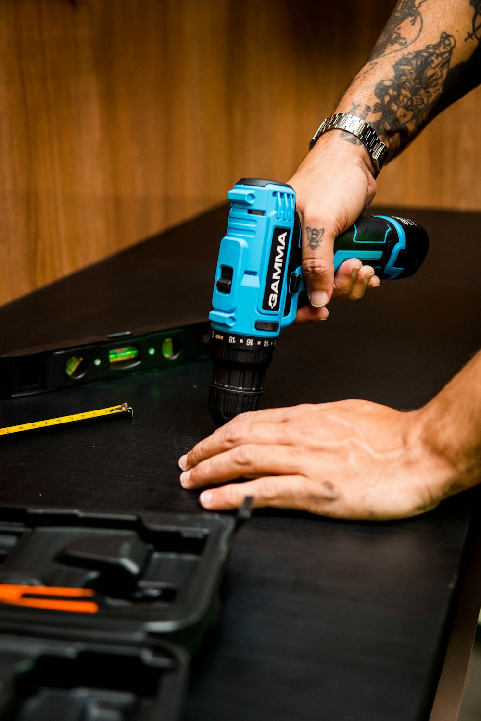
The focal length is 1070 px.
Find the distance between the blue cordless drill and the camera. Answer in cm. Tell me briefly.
The depth of the blue cordless drill is 77.3 cm.
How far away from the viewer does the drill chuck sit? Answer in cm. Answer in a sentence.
In camera coordinates, the drill chuck has a depth of 77.1 cm.
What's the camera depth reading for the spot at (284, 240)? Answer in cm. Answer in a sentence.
The estimated depth of the spot at (284, 240) from the camera is 76.6 cm.
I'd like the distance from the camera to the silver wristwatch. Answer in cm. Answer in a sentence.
The silver wristwatch has a depth from the camera of 87.8 cm.
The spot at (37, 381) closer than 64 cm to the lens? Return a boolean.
False
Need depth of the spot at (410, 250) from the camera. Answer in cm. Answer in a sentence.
The estimated depth of the spot at (410, 250) from the camera is 88.7 cm.
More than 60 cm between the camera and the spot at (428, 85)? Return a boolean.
True
